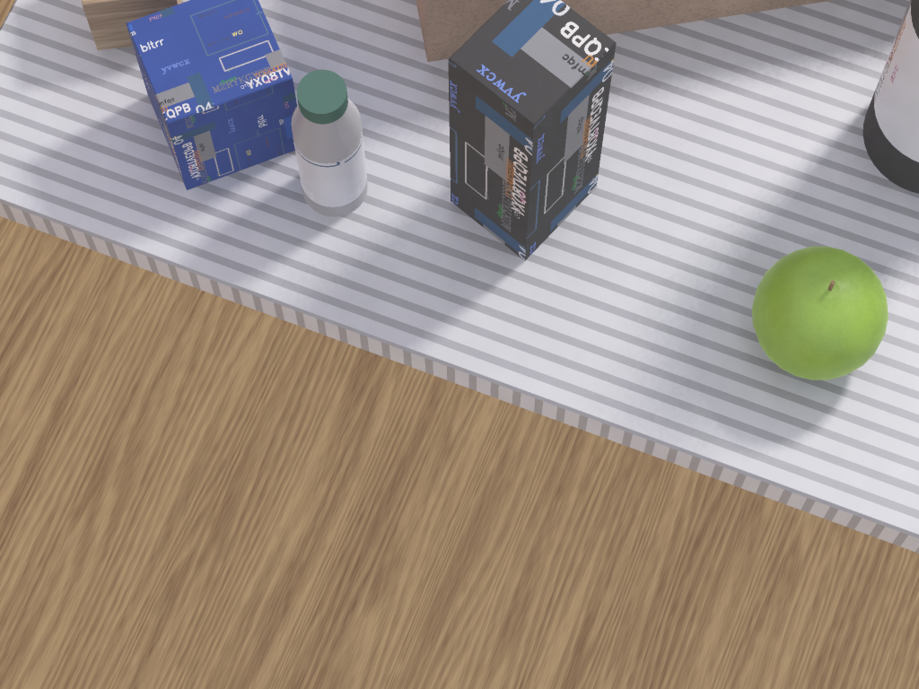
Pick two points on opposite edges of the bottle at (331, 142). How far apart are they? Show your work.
Physical span ≈ 4.2 cm
Endpoints: (295, 147), (362, 139)
Span in the image = √((362 − 295)² + (147 − 139)²) = 67 px
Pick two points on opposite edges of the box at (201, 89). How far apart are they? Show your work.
Physical span ≈ 8.6 cm
Endpoints: (153, 107), (284, 59)
Span in the image = √((284 − 153)² + (107 − 59)²) = 140 px
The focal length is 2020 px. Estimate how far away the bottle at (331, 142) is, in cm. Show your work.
Depth = focal length × physical span ÷ span in the image = 2020 × 4.2 ÷ 67 = 126.6 cm
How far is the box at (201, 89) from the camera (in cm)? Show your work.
Depth = focal length × physical span ÷ span in the image = 2020 × 8.6 ÷ 140 = 124.1 cm
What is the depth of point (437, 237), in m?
1.312
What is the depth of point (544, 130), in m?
1.151
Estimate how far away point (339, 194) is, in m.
1.288
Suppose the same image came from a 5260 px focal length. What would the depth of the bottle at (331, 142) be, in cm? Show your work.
Depth = focal length × physical span ÷ span in the image = 5260 × 4.2 ÷ 67 = 329.7 cm
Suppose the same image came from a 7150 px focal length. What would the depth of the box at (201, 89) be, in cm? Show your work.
Depth = focal length × physical span ÷ span in the image = 7150 × 8.6 ÷ 140 = 439.2 cm
